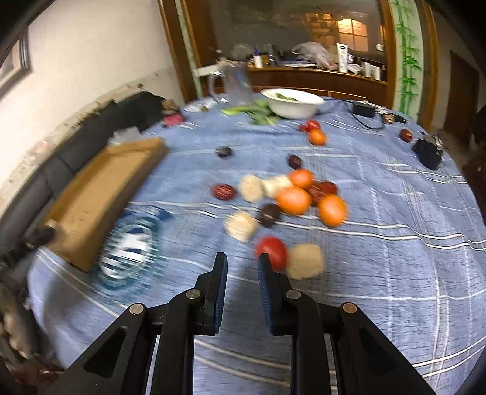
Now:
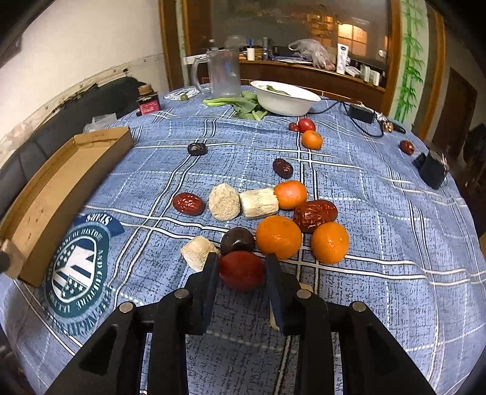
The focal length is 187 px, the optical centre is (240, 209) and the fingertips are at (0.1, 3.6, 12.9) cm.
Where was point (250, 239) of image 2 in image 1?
[275, 211]
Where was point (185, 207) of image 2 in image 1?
[221, 195]
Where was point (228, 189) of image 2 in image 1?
[255, 179]
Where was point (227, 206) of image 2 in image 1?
[256, 191]
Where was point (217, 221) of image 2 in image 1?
[249, 203]
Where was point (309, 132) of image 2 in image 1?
[316, 131]
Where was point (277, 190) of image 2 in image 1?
[291, 177]
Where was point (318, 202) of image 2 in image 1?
[322, 184]
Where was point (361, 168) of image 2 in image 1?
[360, 156]
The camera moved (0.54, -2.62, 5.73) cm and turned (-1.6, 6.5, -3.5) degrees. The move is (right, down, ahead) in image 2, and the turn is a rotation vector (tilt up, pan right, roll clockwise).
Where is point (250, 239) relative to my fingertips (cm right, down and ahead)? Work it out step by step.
Match in image 1: (275, 211)
Lens distortion: small
Corrected for the turn = (275, 211) rotated by (1.6, -6.5, 3.5) degrees = (253, 207)
Shift in y = 207 - 239 = -32 px
Pixels from centre = 207 - 209 = -2 px
Depth = (focal length * move down - pixels from centre * move ahead) / shift = (187 * (-2.62) - (-2) * 5.73) / (-32) = (-489.94 - (-11.46)) / (-32) = -478.48 / (-32) = 15.0 cm
Right of the camera = (x - centre x) * depth / focal length = (250 - 240) * 15.0 / 187 = 0.8 cm
Down from the camera = (y - centre y) * depth / focal length = (239 - 209) * 15.0 / 187 = 2.4 cm
Offset = (right, down, depth) - fingertips = (0.8, 2.4, 15.0) - (0.1, 3.6, 12.9) = (0.7, -1.2, 2.1) cm
Would the fingertips close on that exact spot? no
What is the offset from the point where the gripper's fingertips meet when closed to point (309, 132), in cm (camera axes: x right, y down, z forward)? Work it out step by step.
Match in image 1: (316, 131)
Lens distortion: too large to triangulate
Depth ~ 25.2 cm
Right of the camera ~ 10.5 cm
Down from the camera ~ -11.8 cm
Offset = (right, down, depth) - fingertips = (10.5, -11.8, 25.2) - (0.1, 3.6, 12.9) = (10.4, -15.4, 12.3) cm
Would the fingertips close on that exact spot? no
